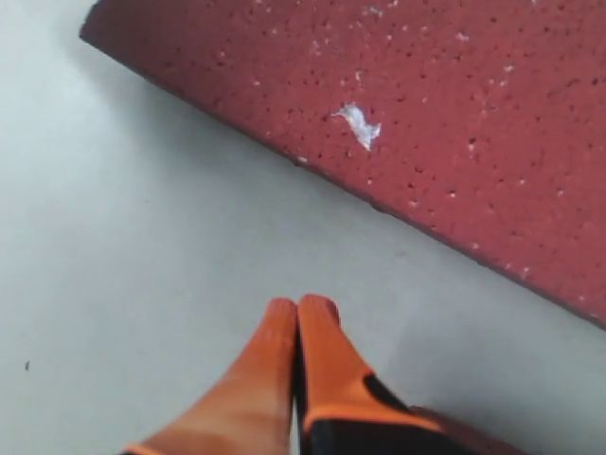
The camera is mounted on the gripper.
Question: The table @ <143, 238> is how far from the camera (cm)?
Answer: 21.8 cm.

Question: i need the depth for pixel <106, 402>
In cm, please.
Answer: 21.5 cm.

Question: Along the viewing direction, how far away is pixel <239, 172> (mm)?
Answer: 210 mm.

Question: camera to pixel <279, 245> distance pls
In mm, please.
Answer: 203 mm.

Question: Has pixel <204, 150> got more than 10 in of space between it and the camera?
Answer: No.

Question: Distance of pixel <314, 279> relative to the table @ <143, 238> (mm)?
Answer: 83 mm.

